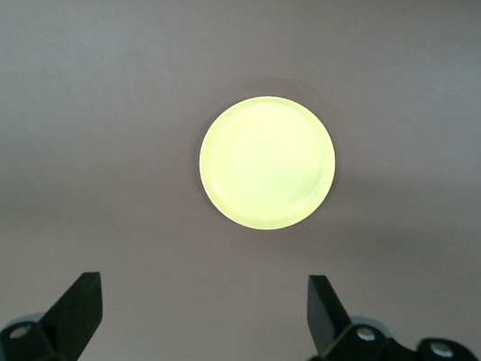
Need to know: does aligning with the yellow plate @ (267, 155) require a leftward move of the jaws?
no
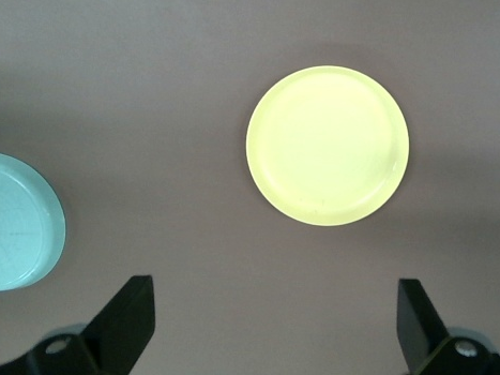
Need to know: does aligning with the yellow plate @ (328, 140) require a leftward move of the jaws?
no
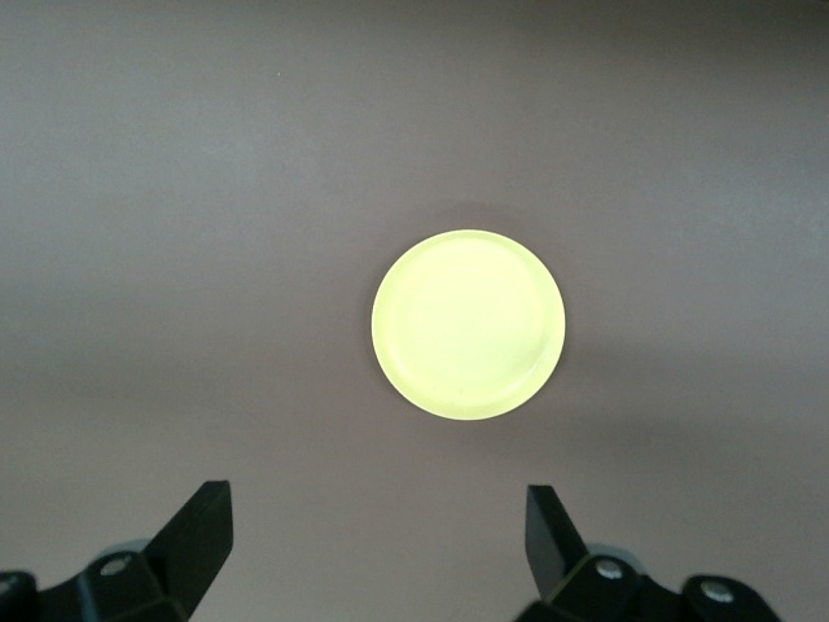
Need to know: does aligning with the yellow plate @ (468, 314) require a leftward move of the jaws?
no
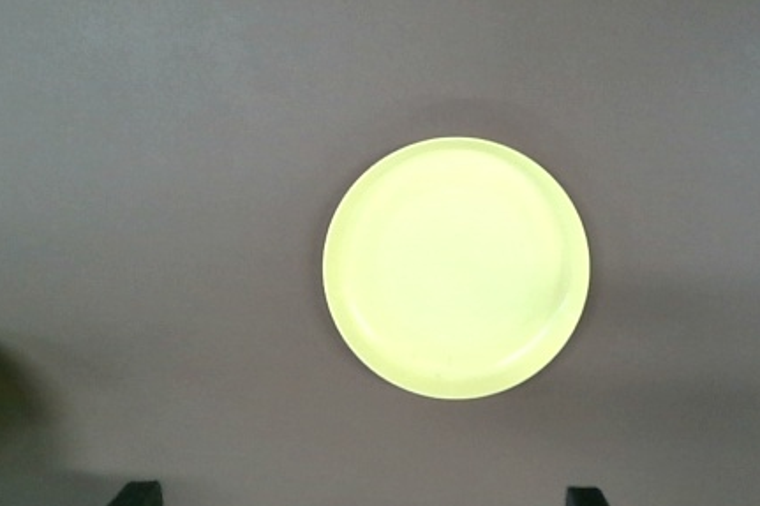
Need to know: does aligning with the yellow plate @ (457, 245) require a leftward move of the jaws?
no
